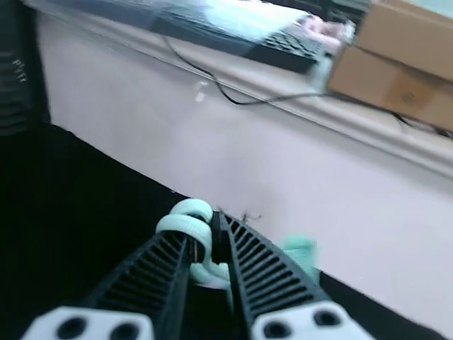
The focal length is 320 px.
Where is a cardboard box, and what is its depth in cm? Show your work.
Position in the image: (378, 81)
Opposite edges: (388, 109), (404, 65)
Size in pixels = sqrt((404 - 388)^2 + (109 - 65)^2) = 47 px
True size: about 4.3 cm
Distance from the camera = focal length * true size / size in pixels = 320 * 4.3 / 47 = 29.3 cm
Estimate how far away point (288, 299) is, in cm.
8.4
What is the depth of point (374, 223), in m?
0.387
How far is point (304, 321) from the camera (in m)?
0.075
